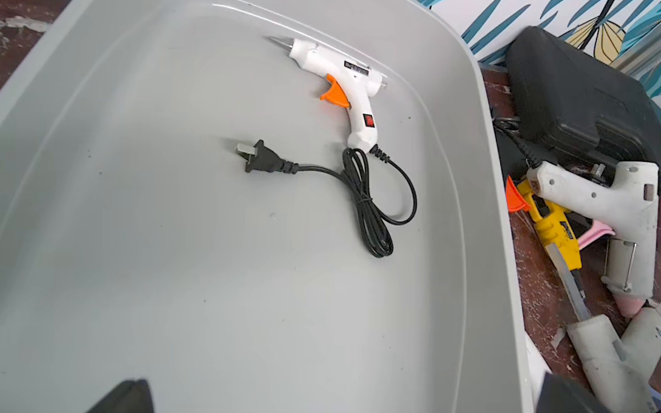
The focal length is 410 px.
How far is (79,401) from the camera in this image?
246mm

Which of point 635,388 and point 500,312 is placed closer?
point 500,312

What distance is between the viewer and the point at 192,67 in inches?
14.36

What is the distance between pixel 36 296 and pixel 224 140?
0.534 feet

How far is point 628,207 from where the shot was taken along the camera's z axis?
1.443ft

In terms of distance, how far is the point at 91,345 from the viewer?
25.8 centimetres

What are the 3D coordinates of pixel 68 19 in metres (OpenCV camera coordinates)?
(-0.156, -0.105, 0.239)

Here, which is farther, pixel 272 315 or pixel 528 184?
pixel 528 184

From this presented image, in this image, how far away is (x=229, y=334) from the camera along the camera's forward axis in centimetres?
28.9

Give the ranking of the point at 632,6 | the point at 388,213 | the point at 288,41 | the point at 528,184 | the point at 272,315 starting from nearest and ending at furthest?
the point at 272,315 → the point at 388,213 → the point at 288,41 → the point at 528,184 → the point at 632,6

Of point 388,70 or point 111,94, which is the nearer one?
point 111,94

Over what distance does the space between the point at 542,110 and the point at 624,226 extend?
15.6 cm

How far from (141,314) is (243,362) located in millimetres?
72

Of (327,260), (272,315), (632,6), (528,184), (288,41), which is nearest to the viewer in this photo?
(272,315)

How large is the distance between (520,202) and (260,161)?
0.297 meters

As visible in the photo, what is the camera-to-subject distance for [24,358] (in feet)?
0.800

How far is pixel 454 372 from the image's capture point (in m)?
0.308

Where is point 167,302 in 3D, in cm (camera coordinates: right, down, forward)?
(-10.7, 5.8, 28.2)

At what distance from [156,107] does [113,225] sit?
3.98 inches

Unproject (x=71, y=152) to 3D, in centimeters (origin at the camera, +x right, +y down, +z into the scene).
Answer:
(-17.5, -3.6, 28.2)

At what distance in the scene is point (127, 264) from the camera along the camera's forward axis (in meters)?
0.282

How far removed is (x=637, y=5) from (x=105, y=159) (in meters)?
0.738

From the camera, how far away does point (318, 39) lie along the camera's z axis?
0.432 m
